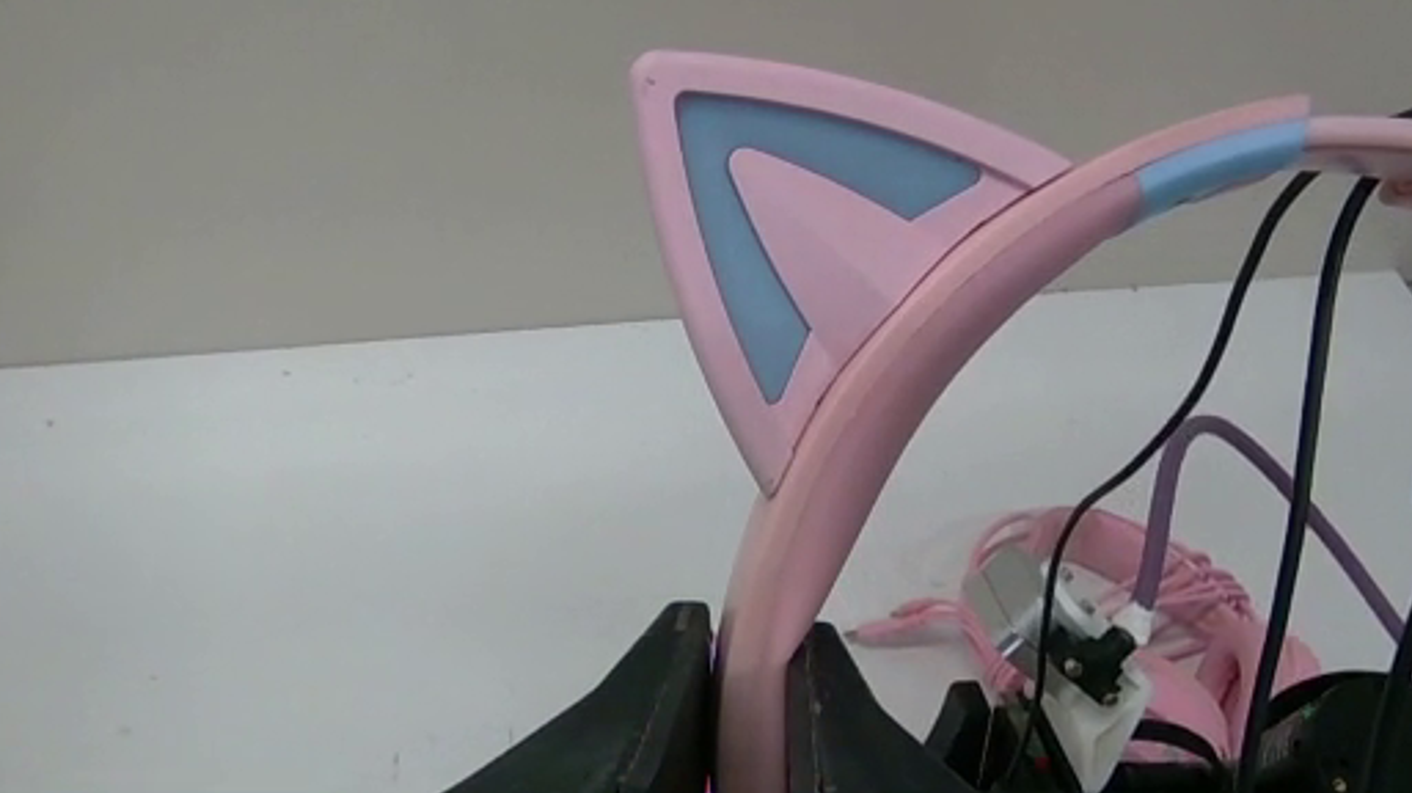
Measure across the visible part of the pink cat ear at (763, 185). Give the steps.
True size: about 4.2 cm
Edge pixels: (636, 69), (896, 307)
Size in the image = sqrt((896 - 636)^2 + (307 - 69)^2) = 352 px
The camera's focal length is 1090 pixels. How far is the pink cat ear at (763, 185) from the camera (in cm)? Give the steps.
Depth = focal length * true size / size in the image = 1090 * 4.2 / 352 = 13.0 cm
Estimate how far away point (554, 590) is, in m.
0.671
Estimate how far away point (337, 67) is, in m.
0.587
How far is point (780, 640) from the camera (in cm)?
13.0
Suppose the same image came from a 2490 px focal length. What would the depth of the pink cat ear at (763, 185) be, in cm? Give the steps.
Depth = focal length * true size / size in the image = 2490 * 4.2 / 352 = 29.7 cm
